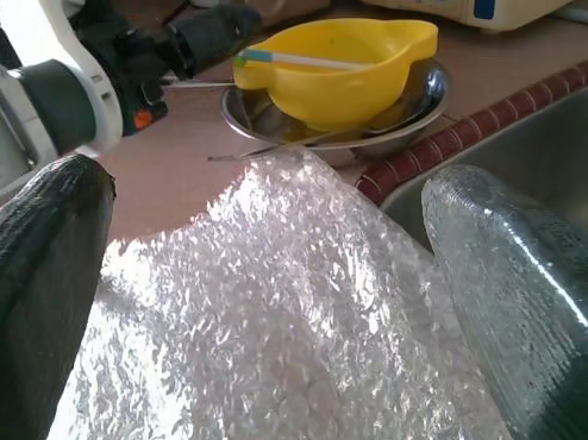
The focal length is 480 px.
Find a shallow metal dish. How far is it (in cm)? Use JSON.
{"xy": [251, 112], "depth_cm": 36.5}
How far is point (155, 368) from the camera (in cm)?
19.4
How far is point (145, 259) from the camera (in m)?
0.251
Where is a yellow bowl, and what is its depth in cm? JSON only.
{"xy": [327, 99], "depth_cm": 30.6}
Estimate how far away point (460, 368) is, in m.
0.157
